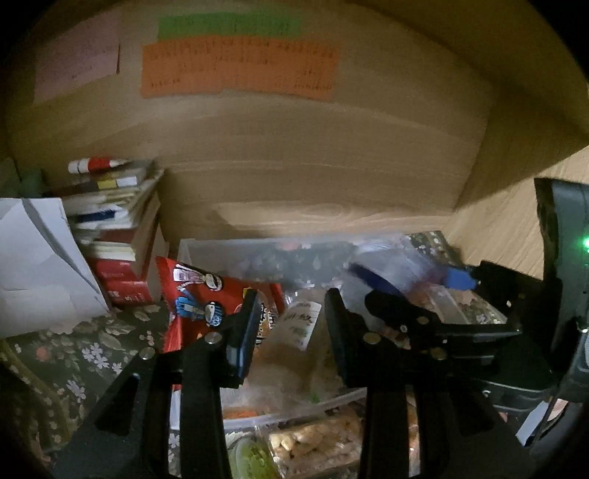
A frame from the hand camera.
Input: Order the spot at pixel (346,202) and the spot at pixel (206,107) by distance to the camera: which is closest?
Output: The spot at pixel (206,107)
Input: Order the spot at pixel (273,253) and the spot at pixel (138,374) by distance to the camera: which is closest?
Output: The spot at pixel (138,374)
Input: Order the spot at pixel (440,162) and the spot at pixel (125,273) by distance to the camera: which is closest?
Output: The spot at pixel (125,273)
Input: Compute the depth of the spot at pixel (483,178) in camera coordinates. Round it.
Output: About 30 cm
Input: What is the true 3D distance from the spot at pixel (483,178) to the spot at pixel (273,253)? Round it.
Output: About 39 cm
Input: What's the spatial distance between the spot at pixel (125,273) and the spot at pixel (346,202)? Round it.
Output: About 28 cm
